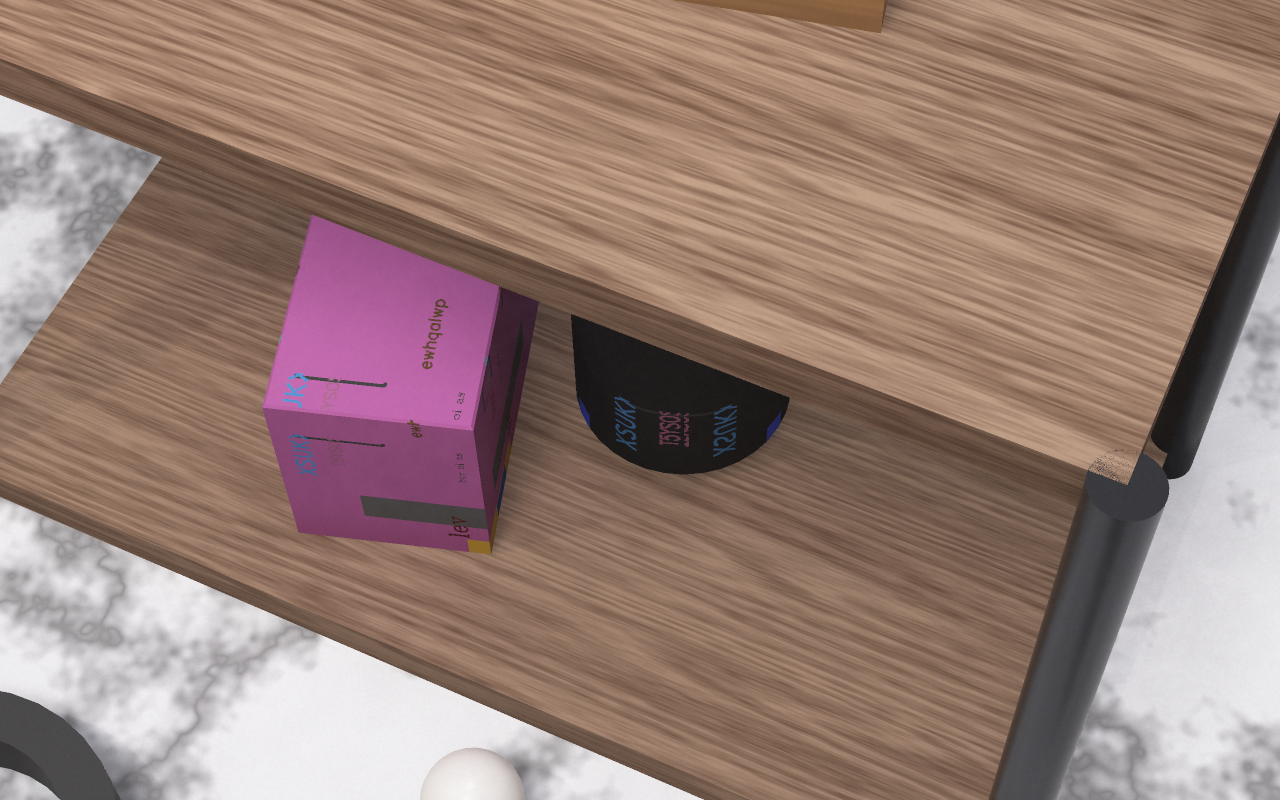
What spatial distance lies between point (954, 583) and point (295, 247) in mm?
247

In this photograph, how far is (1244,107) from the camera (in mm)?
504

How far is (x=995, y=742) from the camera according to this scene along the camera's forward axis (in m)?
0.685

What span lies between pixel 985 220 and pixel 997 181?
0.035 ft

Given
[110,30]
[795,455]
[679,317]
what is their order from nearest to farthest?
[679,317] < [110,30] < [795,455]

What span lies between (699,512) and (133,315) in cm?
20.0

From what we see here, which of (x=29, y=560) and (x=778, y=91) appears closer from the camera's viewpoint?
(x=778, y=91)

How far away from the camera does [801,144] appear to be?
50.0cm

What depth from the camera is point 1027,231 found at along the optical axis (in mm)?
487

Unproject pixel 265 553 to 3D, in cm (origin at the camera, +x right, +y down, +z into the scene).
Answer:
(-11.6, 4.7, 72.1)

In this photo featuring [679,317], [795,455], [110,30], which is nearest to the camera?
[679,317]

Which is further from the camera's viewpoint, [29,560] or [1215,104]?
[29,560]

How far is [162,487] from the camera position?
2.406 ft

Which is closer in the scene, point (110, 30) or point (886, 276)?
point (886, 276)

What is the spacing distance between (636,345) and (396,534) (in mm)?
104

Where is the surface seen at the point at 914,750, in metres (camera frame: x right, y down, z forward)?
(0.080, 0.103, 0.684)

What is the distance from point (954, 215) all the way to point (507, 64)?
0.104m

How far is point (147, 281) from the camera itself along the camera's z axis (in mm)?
775

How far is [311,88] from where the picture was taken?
1.673 feet

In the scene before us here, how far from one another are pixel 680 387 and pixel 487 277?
0.623ft

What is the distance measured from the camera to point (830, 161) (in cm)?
49.8

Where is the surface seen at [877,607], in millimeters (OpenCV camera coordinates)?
(72, 63, 708)

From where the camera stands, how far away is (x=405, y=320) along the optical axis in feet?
2.210
